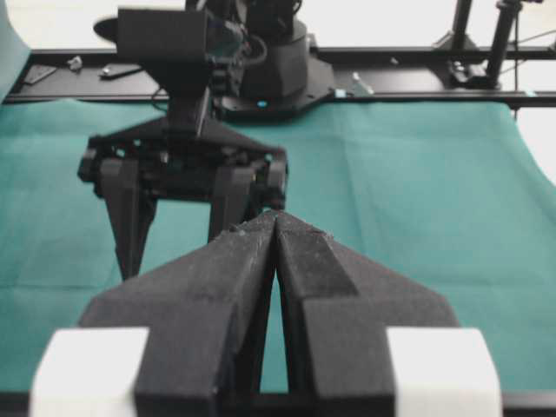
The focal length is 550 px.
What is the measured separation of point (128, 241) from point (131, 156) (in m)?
0.05

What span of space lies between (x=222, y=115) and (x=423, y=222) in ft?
0.92

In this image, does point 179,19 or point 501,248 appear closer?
point 179,19

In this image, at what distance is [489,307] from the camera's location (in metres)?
0.45

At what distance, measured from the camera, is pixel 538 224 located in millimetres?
526

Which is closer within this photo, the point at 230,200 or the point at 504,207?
the point at 230,200

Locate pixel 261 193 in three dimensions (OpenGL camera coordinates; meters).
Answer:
(-0.004, 0.007, -0.333)

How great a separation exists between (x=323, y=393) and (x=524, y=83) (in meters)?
0.81

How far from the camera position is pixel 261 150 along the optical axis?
34.2cm

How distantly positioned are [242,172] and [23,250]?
10.92 inches

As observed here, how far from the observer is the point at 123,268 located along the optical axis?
1.084 feet

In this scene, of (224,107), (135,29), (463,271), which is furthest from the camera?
(224,107)

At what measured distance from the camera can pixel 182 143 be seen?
33.5cm

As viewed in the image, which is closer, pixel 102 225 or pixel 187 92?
pixel 187 92

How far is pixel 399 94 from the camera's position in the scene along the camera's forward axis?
718 mm

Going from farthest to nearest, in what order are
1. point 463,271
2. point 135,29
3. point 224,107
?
point 224,107 > point 463,271 > point 135,29

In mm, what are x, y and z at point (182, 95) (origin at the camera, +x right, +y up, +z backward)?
(-52, 66, -334)

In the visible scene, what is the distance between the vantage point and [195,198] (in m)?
0.35

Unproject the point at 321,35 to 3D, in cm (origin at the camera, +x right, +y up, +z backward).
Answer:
(9.0, 28.3, -92.0)

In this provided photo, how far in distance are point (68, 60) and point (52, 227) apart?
364 mm

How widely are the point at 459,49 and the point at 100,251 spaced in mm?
597

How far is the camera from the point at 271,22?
646 mm

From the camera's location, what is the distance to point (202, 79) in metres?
0.32
